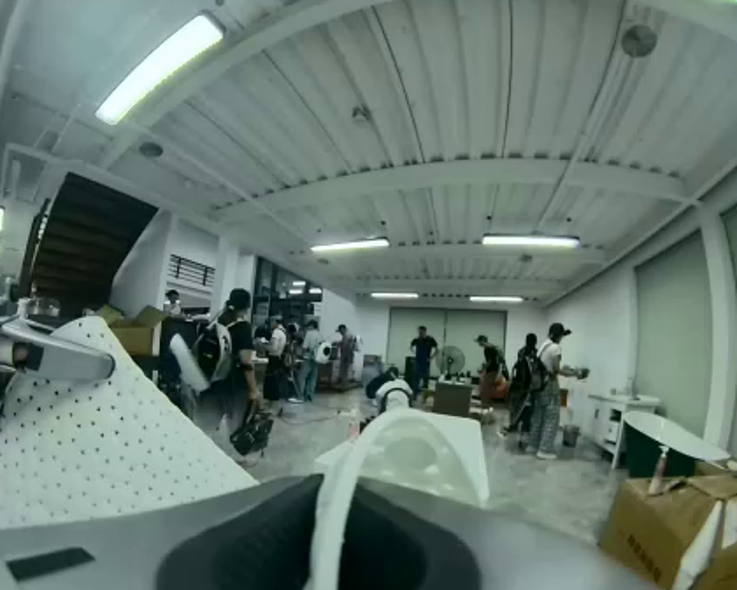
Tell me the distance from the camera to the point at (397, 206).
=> 3.48 meters.
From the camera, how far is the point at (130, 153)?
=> 2.07 meters.
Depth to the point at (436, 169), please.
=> 2.57 meters.
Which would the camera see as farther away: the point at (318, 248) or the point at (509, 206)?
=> The point at (318, 248).
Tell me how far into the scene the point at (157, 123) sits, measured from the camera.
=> 1.83 meters.
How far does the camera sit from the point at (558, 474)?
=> 2.15 meters.
